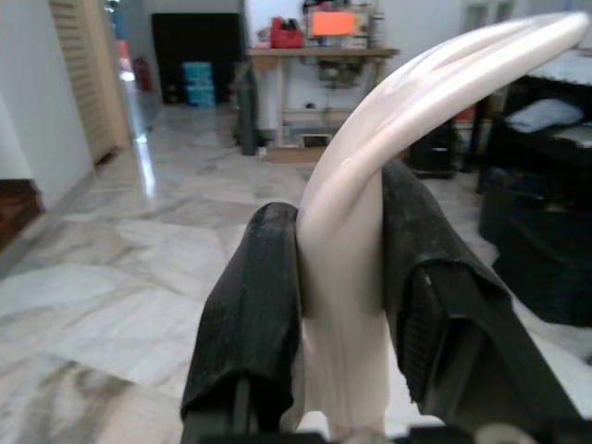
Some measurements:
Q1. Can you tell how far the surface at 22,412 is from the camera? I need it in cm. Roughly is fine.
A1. Its depth is about 92cm.

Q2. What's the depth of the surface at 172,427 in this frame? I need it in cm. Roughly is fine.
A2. It's 88cm away.

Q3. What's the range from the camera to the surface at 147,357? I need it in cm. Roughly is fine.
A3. Maybe 106cm.

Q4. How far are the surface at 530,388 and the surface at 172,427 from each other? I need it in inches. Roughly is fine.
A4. Close to 39in.

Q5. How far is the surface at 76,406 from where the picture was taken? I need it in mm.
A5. Approximately 929mm.

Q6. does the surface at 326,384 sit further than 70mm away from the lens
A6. Yes

